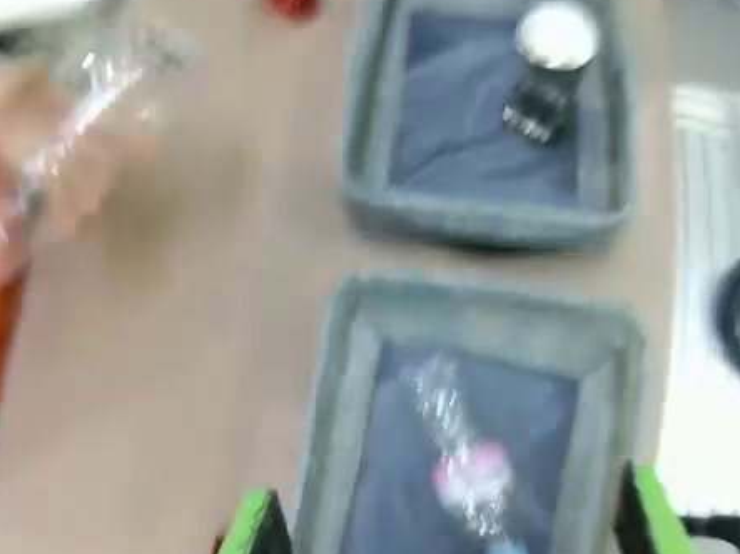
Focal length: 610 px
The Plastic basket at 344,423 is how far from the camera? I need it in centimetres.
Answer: I'd say 44.3cm.
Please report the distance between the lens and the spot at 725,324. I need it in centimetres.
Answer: Roughly 57.1cm.
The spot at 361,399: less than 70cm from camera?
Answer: yep
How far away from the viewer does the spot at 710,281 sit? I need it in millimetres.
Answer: The camera is 599mm from the spot at 710,281.
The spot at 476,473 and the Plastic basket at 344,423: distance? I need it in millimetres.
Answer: Around 105mm.
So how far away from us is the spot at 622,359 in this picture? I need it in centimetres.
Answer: I'd say 39.8cm.
